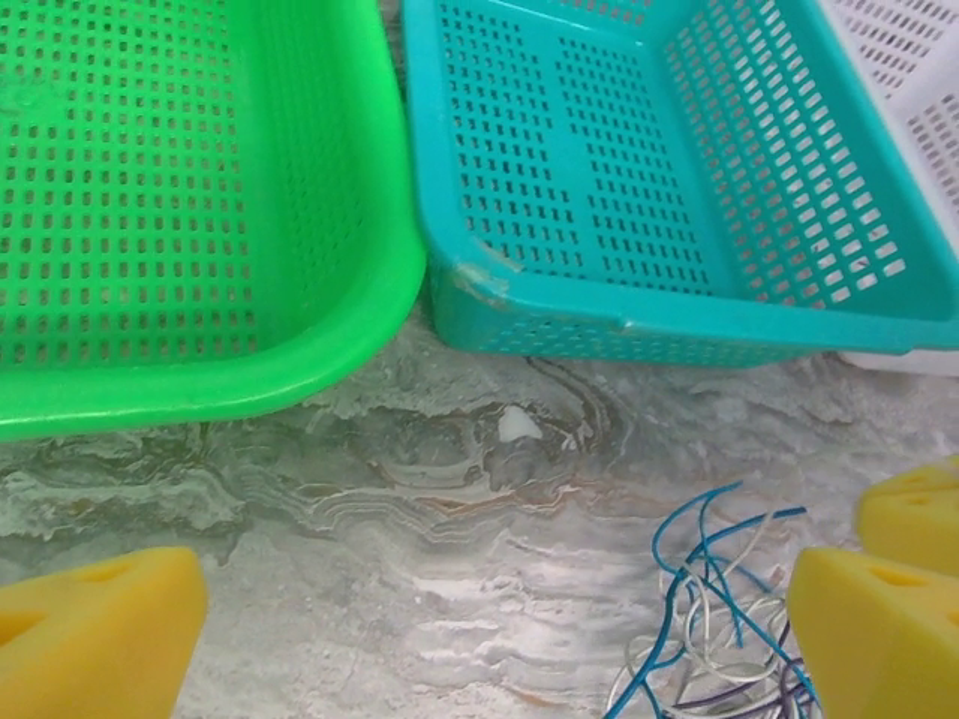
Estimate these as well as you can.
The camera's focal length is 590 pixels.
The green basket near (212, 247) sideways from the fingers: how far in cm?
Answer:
12.4 to the left
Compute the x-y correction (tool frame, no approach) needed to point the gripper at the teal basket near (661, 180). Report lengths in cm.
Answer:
11.1 to the right, 1.2 up
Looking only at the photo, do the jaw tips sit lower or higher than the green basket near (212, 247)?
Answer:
lower
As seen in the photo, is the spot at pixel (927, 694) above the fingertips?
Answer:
no
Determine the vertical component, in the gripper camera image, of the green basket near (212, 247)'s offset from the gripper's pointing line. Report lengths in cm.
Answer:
0.5 up
